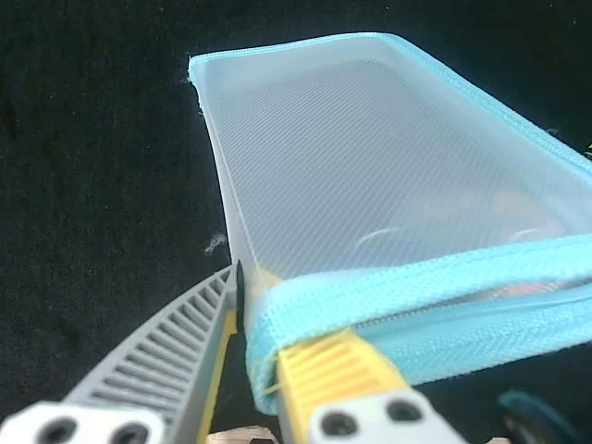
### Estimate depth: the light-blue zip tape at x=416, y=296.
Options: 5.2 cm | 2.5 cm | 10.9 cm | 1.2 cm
10.9 cm

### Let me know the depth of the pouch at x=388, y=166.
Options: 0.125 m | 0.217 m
0.217 m

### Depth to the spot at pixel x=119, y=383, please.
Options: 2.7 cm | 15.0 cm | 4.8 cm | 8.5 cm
8.5 cm

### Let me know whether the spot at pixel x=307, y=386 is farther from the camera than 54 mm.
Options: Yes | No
Yes

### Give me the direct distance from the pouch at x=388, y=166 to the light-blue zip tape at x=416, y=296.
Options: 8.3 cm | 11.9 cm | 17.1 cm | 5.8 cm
11.9 cm

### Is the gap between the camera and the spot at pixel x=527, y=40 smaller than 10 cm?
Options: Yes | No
No

